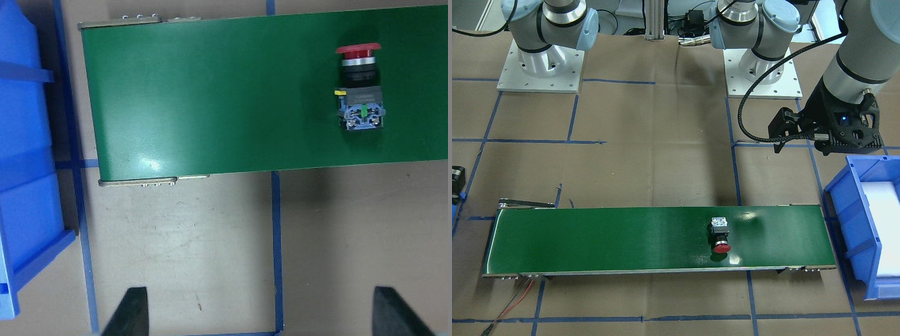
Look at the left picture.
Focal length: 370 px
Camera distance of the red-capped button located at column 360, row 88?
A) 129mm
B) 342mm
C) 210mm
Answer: B
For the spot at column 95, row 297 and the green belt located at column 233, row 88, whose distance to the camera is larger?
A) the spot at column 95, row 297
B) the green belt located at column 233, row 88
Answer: A
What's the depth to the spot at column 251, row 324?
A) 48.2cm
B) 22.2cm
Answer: A
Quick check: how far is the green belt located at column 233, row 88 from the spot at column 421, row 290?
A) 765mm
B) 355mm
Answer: B
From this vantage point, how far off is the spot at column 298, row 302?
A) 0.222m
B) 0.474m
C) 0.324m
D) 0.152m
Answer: B
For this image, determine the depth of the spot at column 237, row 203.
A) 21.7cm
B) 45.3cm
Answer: B
